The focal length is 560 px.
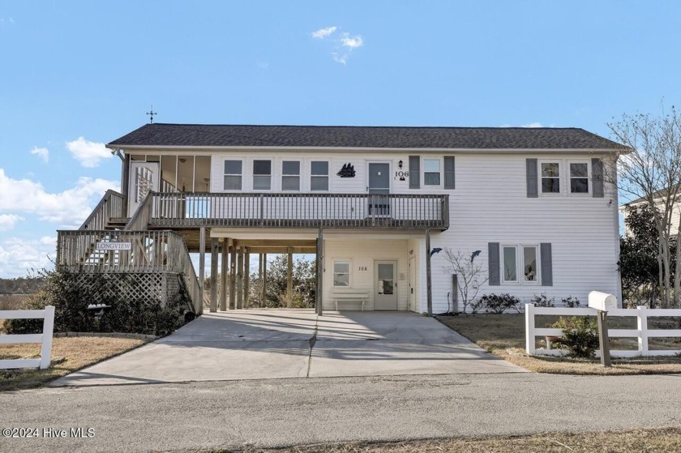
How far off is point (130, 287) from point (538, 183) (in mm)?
13132

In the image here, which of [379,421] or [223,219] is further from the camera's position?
[223,219]

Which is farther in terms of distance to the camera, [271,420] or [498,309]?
[498,309]

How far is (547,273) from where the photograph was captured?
60.4 feet

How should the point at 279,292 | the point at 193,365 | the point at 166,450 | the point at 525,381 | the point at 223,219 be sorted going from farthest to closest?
the point at 279,292 > the point at 223,219 > the point at 193,365 > the point at 525,381 > the point at 166,450

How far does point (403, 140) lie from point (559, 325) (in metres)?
10.2

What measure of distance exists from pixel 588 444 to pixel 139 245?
1170 cm

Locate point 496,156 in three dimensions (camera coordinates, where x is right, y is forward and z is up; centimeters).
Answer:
(526, 1894, 235)

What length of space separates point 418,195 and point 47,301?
10.9 m

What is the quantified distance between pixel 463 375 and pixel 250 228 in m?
10.8

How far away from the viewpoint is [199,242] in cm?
2083

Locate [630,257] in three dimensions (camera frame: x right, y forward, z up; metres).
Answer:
(9.42, 18.25, -1.00)

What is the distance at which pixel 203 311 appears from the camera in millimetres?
17812

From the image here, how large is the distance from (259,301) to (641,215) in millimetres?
16369

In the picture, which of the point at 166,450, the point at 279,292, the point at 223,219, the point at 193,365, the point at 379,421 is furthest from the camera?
the point at 279,292

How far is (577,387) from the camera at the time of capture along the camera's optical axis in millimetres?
7535

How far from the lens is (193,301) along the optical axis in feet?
53.0

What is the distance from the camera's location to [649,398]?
687 cm

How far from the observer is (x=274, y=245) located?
893 inches

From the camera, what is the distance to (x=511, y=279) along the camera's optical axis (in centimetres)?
1850

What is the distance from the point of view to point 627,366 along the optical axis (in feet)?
30.7

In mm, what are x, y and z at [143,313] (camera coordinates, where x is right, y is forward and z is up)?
(-4665, 13273, -2050)
